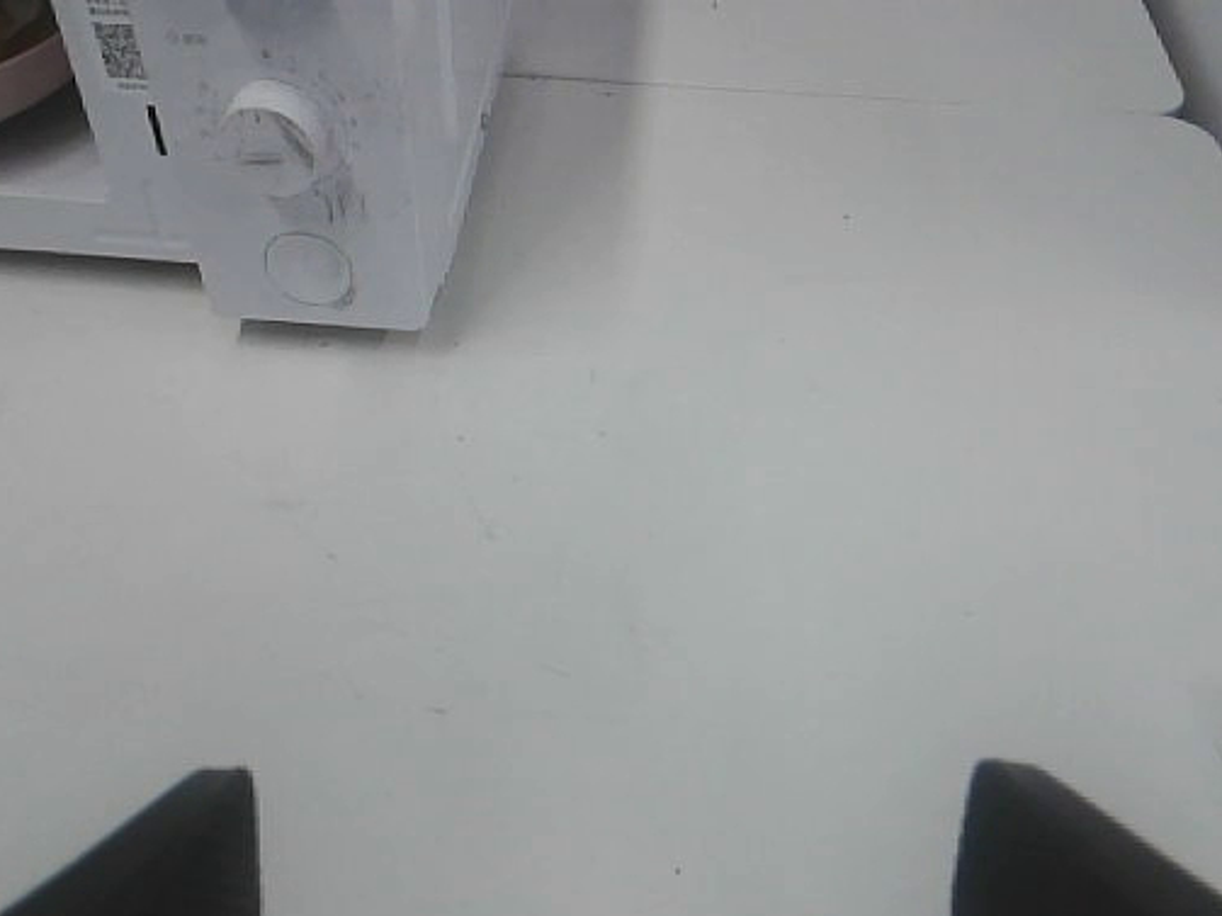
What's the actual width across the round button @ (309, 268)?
~0.035 meters.
